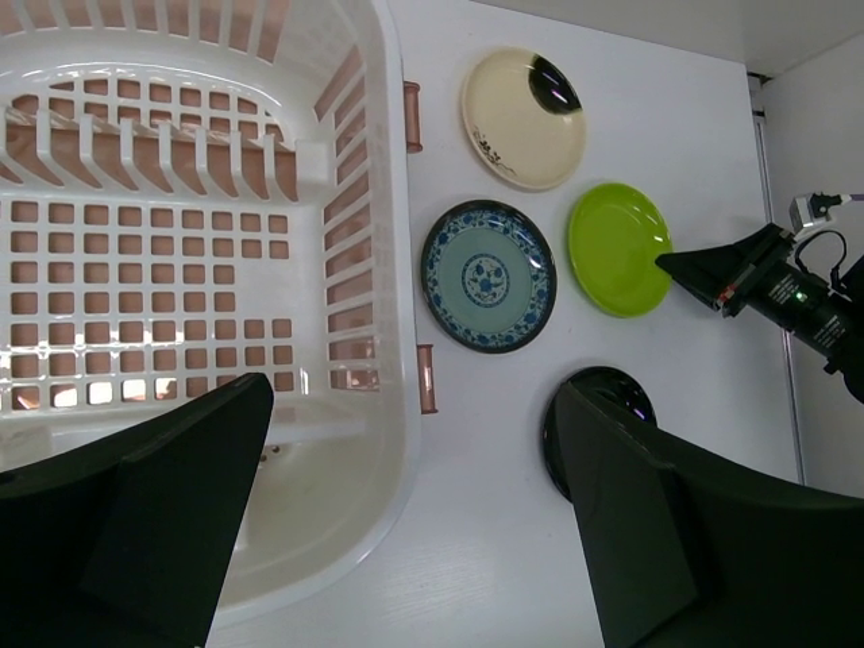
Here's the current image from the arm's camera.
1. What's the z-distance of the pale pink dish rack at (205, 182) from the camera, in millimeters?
396 millimeters
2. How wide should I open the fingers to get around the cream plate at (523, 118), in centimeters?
15.0 centimeters
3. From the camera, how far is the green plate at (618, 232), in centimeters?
59.9 centimeters
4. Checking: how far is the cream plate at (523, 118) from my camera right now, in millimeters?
563 millimeters
